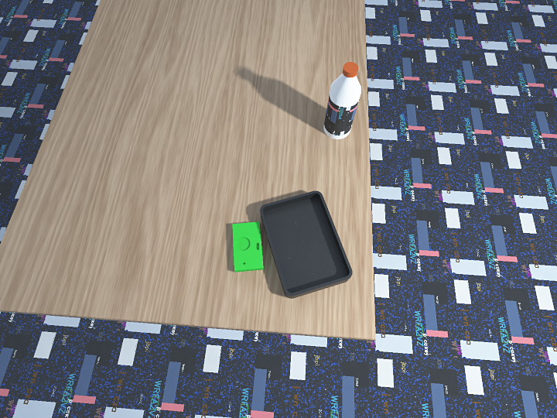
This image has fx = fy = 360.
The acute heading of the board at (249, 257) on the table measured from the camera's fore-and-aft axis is 5°.
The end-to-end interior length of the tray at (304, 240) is 0.197m.
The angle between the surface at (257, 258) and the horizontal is 0°.
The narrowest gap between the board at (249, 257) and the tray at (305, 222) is 0.006m.
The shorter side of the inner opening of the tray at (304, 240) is 0.133m.
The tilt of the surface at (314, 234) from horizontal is 0°.
